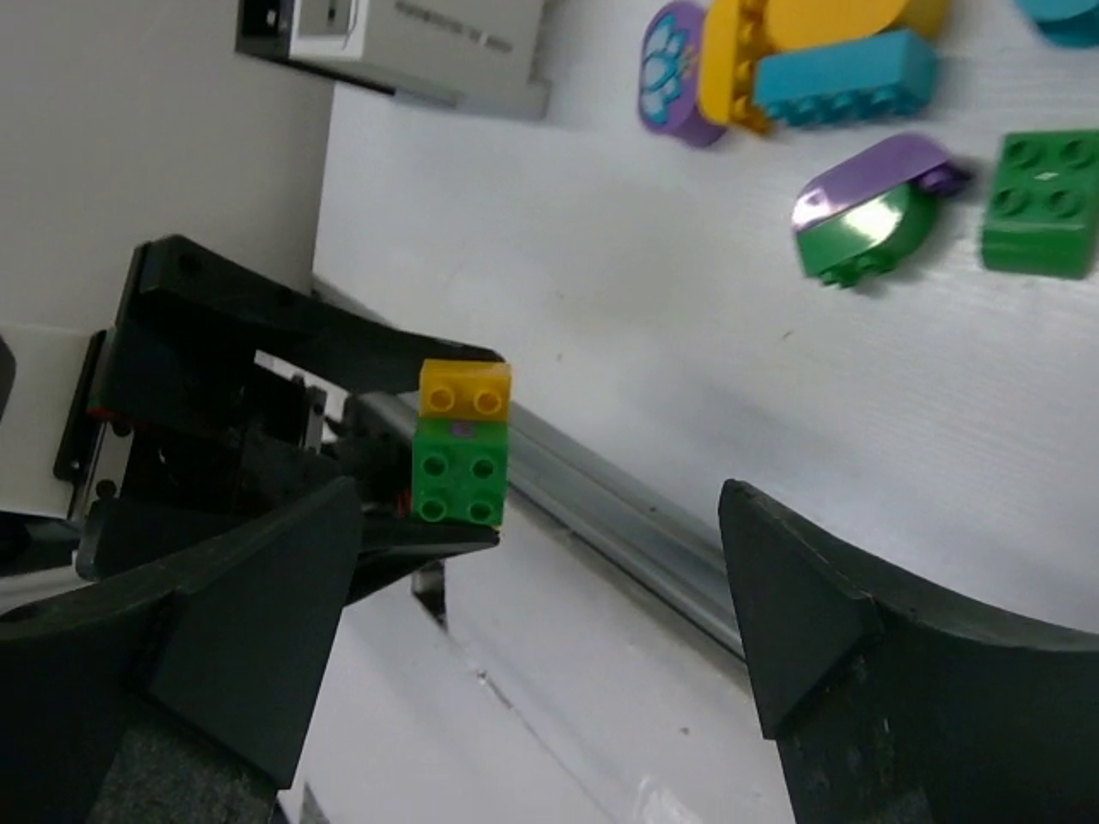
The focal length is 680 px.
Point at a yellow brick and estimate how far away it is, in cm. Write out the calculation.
Position in the image: (459, 390)
Endpoints: (421, 388), (508, 392)
Size in pixels = √((508 - 421)² + (392 - 388)²) = 87 px
Real size ≈ 3.0 cm
Depth = focal length × real size / size in pixels = 680 × 3.0 / 87 = 23.4 cm
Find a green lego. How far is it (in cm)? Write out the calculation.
Position in the image: (1043, 205)
Endpoints: (1040, 133), (1040, 273)
Size in pixels = 273 - 133 = 140 px
Real size ≈ 4.8 cm
Depth = focal length × real size / size in pixels = 680 × 4.8 / 140 = 23.3 cm
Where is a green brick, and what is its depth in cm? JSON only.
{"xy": [864, 241], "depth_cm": 26.1}
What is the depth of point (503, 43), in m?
0.403
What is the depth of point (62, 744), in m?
0.063
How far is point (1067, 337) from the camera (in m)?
0.240
